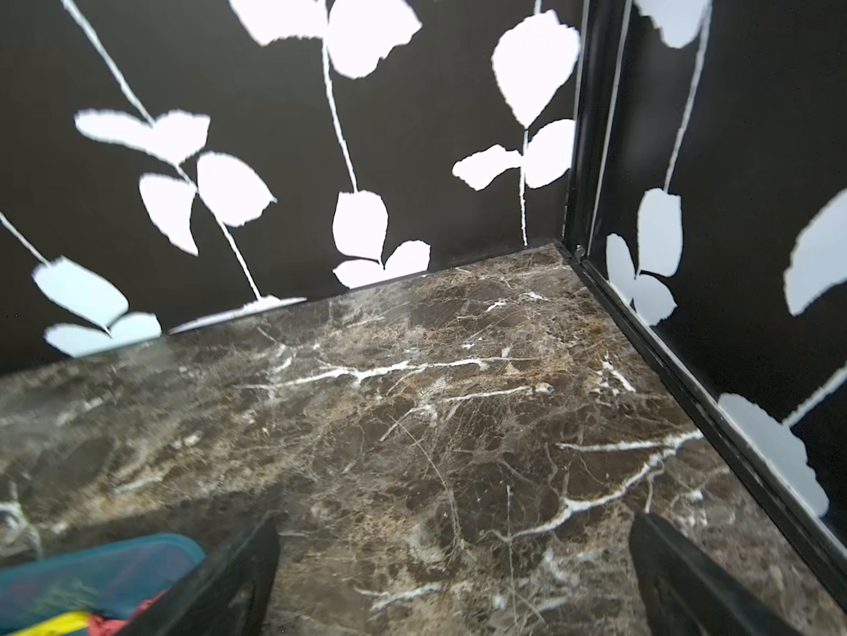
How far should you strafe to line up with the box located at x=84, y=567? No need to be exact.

For the box located at x=84, y=567: 10 in left.

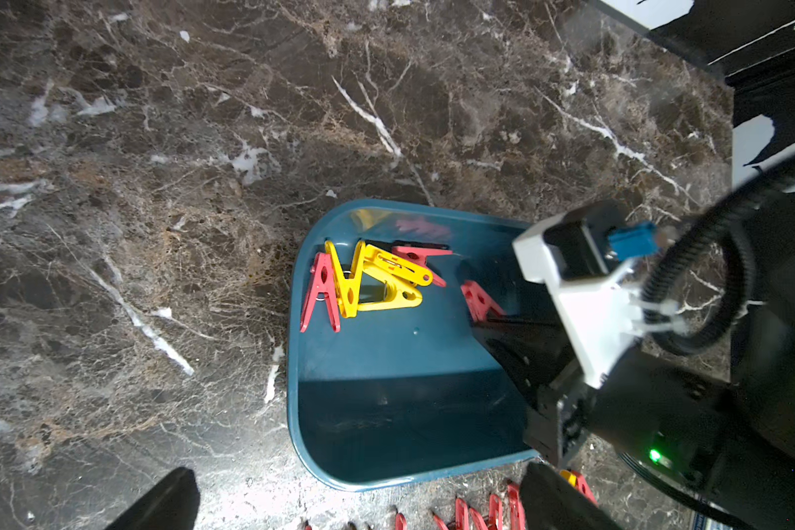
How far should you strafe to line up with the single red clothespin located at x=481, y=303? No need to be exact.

For the single red clothespin located at x=481, y=303: 4 in right.

